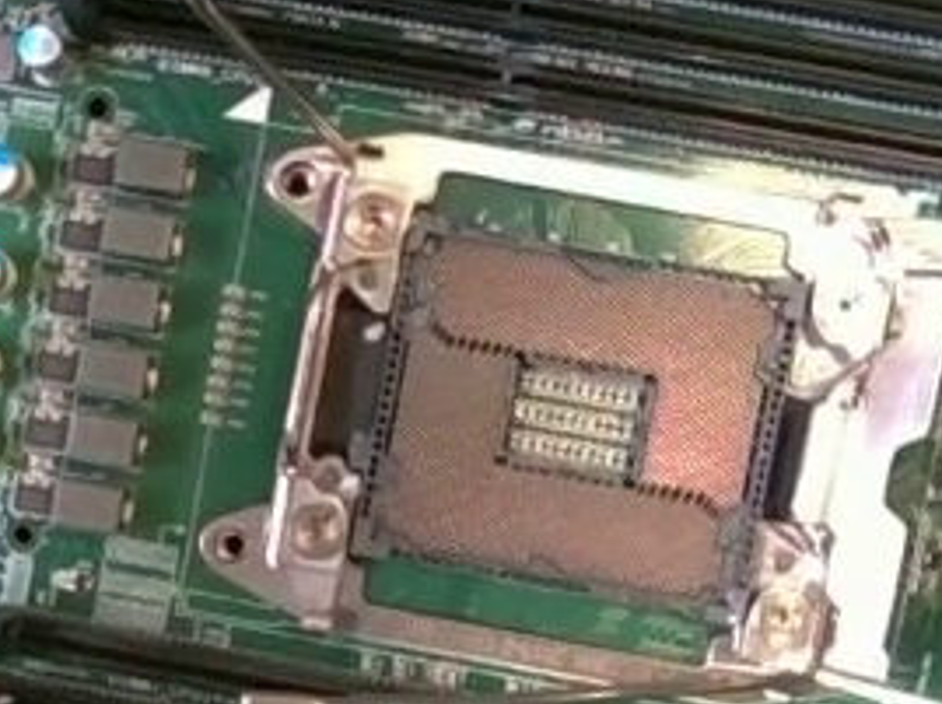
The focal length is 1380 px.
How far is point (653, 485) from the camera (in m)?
0.21
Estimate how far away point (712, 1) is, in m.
0.20
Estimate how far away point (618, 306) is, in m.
0.21
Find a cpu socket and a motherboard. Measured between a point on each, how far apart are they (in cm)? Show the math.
Cpu socket: at (541, 411), depth ≈ 20.8 cm
Motherboard: at (789, 330), depth ≈ 20.5 cm
Offset across the image ≈ 3.8 cm
Depth offset = 20.8 − 20.5 = 0.3 cm
Straight-line distance = √(offset across the image² + depth offset²) = √(3.8² + 0.3²) = 3.8 cm
